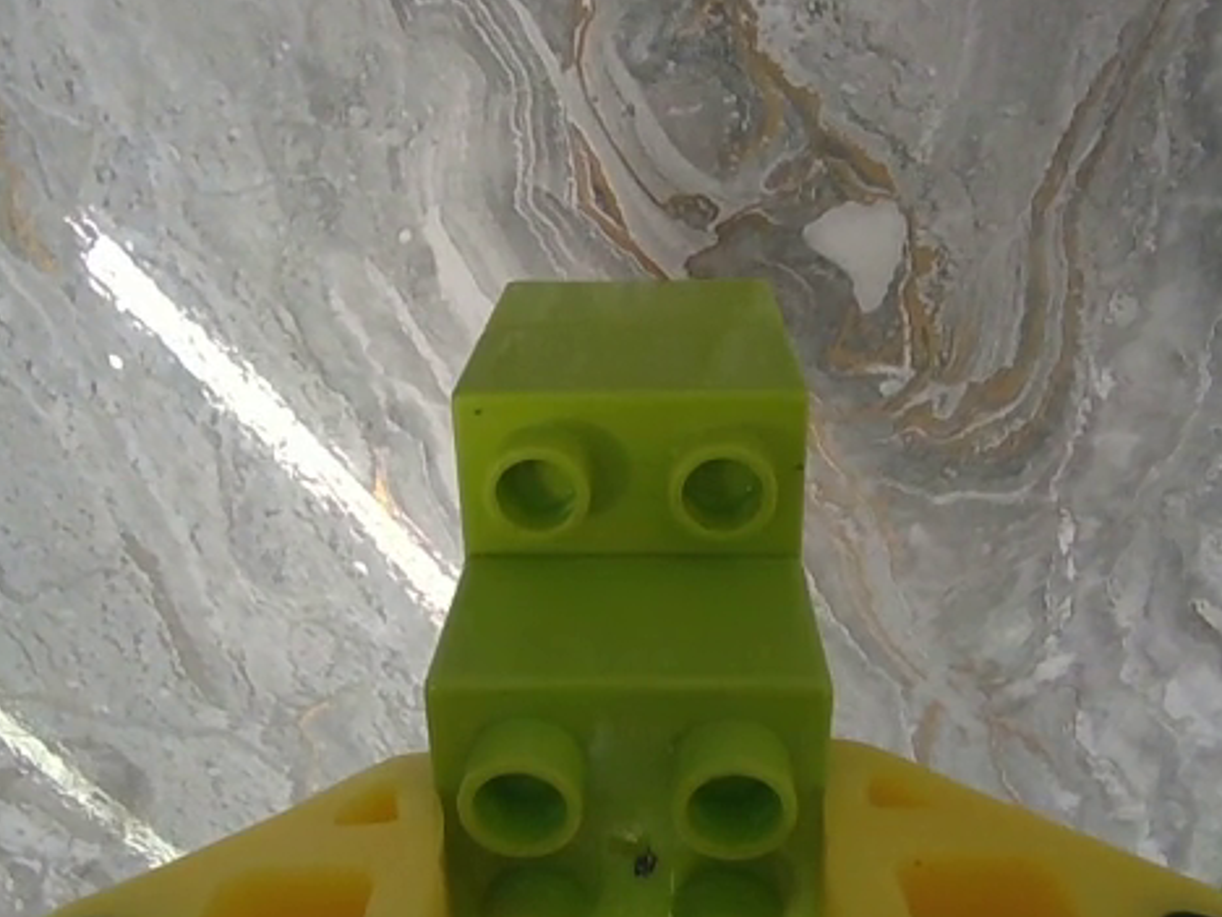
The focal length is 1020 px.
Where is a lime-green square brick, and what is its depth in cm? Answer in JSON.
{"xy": [630, 416], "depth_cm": 9.3}
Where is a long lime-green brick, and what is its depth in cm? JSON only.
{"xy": [625, 654], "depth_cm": 8.3}
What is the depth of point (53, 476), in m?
0.22
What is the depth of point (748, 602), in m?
0.09
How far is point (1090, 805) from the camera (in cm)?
23.7
